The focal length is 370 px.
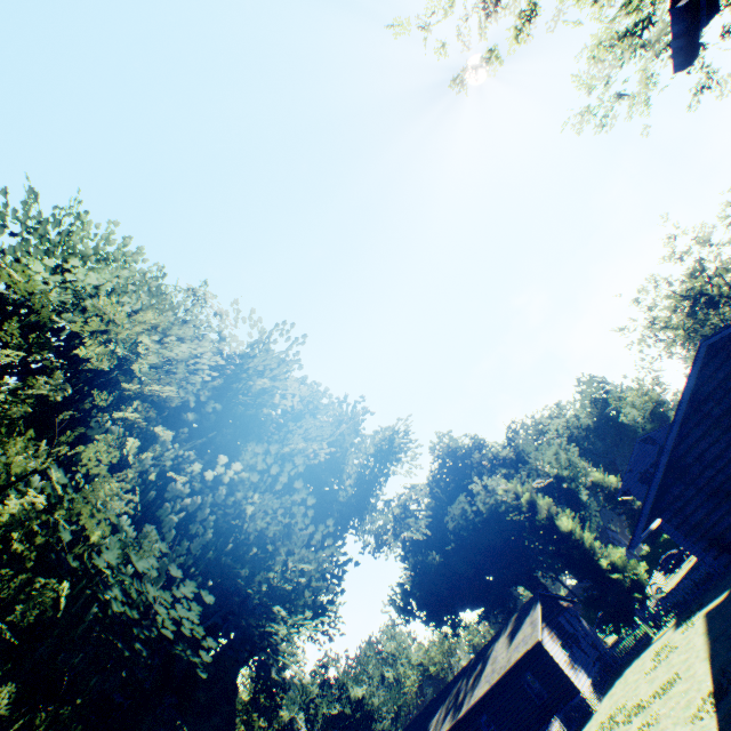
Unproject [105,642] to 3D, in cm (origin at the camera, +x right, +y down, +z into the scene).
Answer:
(-773, 824, 1088)

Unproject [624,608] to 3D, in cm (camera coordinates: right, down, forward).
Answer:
(2132, 2000, 3012)

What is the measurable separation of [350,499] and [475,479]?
1968 centimetres

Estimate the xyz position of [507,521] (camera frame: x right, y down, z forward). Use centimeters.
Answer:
(1626, 1782, 4178)

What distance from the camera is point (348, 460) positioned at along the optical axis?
108 feet

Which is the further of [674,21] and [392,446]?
[392,446]

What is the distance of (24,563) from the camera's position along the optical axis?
1130cm

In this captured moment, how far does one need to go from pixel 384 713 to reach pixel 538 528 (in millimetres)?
45355

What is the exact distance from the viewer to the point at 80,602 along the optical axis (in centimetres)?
1011

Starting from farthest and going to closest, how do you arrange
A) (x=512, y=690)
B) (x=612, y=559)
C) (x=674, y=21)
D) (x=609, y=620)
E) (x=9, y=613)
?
(x=612, y=559) > (x=609, y=620) > (x=512, y=690) > (x=9, y=613) > (x=674, y=21)

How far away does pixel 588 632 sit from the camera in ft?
103

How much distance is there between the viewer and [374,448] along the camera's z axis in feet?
114

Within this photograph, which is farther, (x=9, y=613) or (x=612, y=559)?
(x=612, y=559)

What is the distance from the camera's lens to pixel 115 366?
16.0 meters

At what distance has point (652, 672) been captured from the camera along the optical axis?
67.6 ft

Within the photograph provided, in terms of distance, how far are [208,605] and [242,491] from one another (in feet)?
16.2

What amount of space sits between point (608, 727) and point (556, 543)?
1670cm

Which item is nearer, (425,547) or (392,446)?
(392,446)

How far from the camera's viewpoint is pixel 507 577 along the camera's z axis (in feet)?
138

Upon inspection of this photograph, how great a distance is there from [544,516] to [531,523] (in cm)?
137

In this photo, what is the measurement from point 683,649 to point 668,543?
47.4 meters

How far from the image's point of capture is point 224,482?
18.1 m

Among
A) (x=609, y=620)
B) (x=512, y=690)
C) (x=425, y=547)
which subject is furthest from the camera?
(x=425, y=547)
